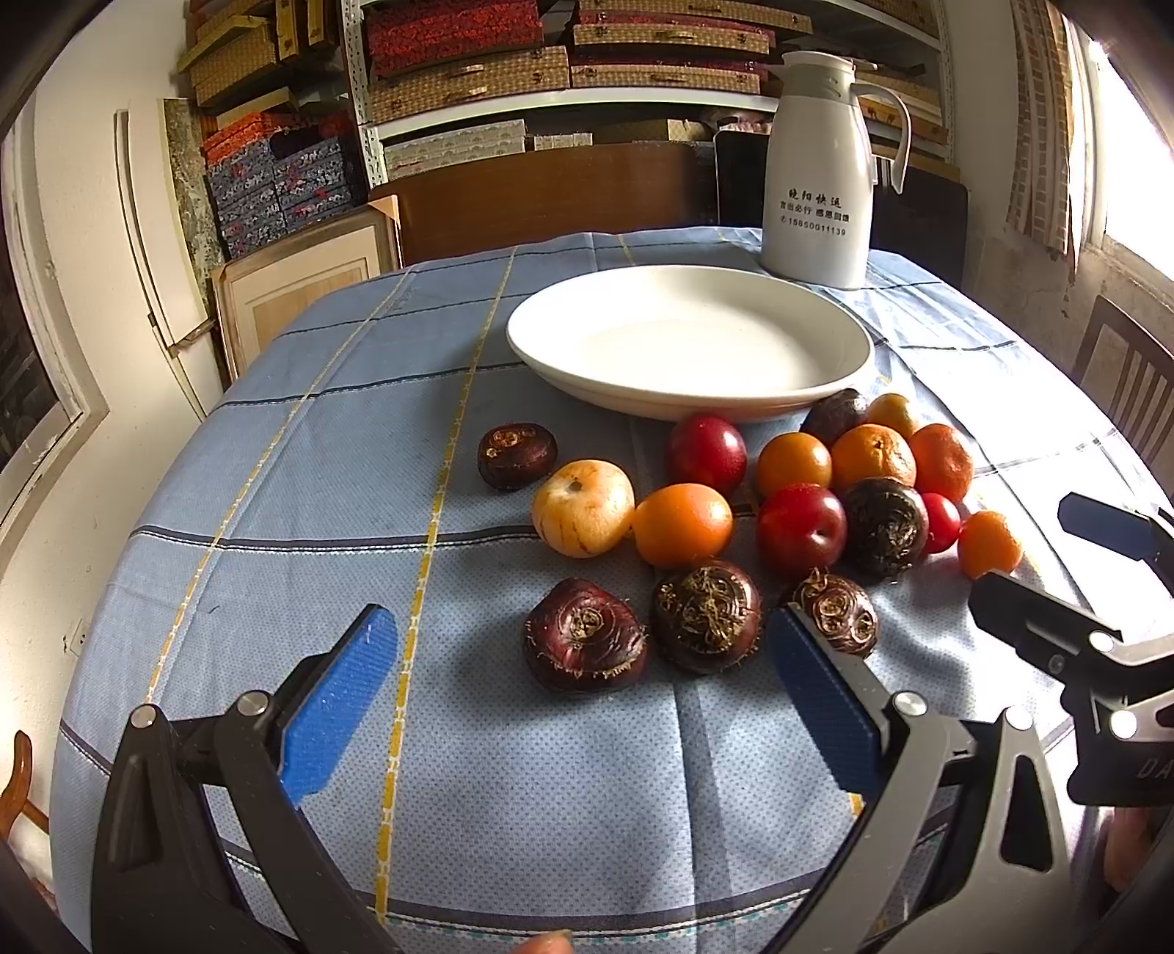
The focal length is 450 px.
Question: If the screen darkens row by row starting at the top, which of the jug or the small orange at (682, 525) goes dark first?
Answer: The jug.

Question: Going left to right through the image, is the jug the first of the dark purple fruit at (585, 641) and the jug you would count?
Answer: No.

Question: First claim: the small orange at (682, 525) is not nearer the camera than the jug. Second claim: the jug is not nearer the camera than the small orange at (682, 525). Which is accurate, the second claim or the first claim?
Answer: The second claim.

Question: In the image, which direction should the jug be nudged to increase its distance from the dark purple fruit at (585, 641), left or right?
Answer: Right.

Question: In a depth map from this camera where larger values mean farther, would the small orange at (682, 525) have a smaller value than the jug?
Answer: Yes.

